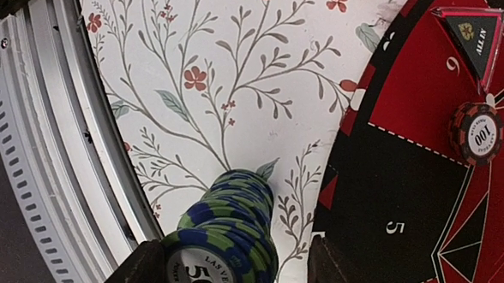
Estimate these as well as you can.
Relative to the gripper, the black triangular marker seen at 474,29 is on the right.
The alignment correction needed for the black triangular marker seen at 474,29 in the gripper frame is 16.5 centimetres right and 7.1 centimetres up.
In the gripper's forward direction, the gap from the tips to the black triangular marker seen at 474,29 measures 9.2 centimetres.
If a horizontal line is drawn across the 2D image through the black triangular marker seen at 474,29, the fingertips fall below it.
